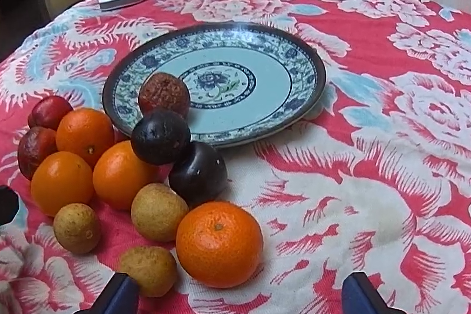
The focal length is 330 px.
Is the orange at pixel column 218, row 241 more than 1.8 cm in width? True or false?
Answer: true
Which sits closer to the camera, the wrinkled brownish fruit at pixel column 164, row 90 or the orange at pixel column 218, row 241, in this frame?
Answer: orange
How far back from the lens is the blue-patterned plate at pixel column 254, row 79? Use cm. Just the number.
Answer: 21.9
